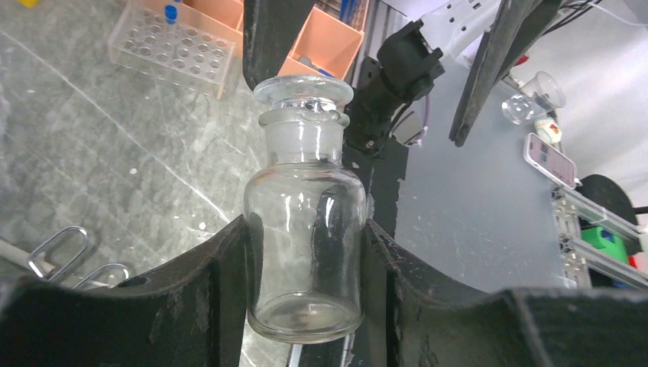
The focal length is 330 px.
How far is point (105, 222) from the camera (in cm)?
32.8
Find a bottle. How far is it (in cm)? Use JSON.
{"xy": [304, 212], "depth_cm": 10.7}
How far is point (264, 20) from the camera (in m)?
0.116
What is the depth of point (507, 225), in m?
0.595
